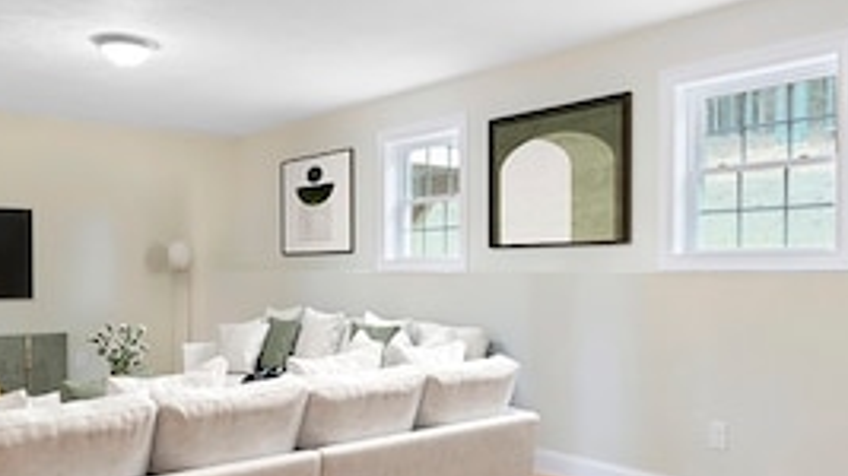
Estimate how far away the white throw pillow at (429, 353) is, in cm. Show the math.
Edge pixels: (400, 356), (466, 352)
Actual span ≈ 34.5 cm
Span in the image = √((466 − 400)² + (356 − 352)²) = 66 px
Focal length ≈ 820 px
Depth = focal length × actual span ÷ span in the image = 820 × 34.5 ÷ 66 = 428.6 cm
